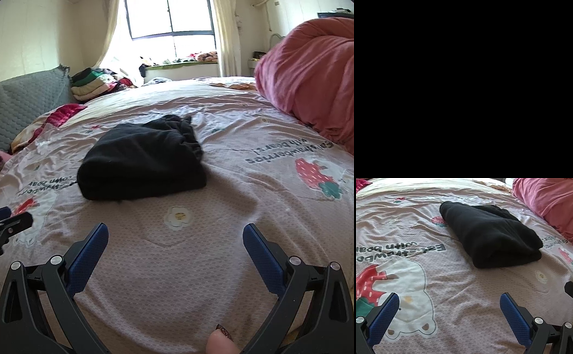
**Question:** The surface at (x=520, y=223) and the bed at (x=448, y=333): distance? Use a full sentence.
**Answer:** The estimated distance from the bed at (x=448, y=333) to the surface at (x=520, y=223) is 0.279 meters.

**Question:** I need to know: is the bed at (x=448, y=333) nearer the camera than the surface at (x=445, y=215) is? Return a boolean.
**Answer:** true

**Question:** What's the camera depth reading for the surface at (x=412, y=203)? Use a full sentence.
**Answer:** Seen from the camera, the surface at (x=412, y=203) lies at a depth of 0.425 meters.

**Question:** What's the distance from my viewpoint to the surface at (x=364, y=265)? Use a full sentence.
**Answer:** The surface at (x=364, y=265) appears at a camera distance of 0.181 meters.

